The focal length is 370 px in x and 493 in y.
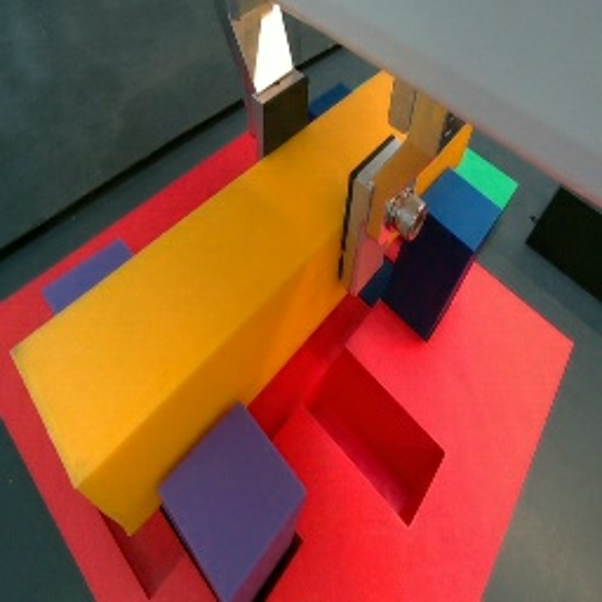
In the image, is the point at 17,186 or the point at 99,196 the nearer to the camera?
the point at 17,186

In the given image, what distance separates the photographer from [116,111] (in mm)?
297

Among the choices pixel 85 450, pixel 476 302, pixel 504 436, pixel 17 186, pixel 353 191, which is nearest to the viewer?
pixel 85 450

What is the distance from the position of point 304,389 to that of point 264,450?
3.32 inches

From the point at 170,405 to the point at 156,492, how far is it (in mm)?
28

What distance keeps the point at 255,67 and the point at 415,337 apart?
133 millimetres

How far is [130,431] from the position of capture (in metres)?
0.083

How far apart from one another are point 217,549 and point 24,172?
26.9 centimetres

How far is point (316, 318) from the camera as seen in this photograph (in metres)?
0.141

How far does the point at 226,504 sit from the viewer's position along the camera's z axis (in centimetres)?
10.2

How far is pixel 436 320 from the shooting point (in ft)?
0.618

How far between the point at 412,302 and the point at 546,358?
3.21 inches

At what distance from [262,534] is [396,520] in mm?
81

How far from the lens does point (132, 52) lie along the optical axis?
0.299m

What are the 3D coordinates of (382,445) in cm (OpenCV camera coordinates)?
(4.9, 6.0, 20.6)

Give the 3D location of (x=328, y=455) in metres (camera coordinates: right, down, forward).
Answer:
(0.015, 0.051, 0.167)

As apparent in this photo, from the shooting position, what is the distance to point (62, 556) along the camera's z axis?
184 mm

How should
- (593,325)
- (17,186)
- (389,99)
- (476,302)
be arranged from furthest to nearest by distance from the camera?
1. (593,325)
2. (17,186)
3. (476,302)
4. (389,99)

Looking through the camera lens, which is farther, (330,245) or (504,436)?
(504,436)

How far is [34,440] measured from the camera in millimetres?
157

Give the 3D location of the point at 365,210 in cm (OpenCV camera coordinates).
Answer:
(2.1, -2.1, 10.9)

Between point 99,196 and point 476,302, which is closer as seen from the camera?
point 476,302

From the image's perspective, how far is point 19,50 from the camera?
253 mm
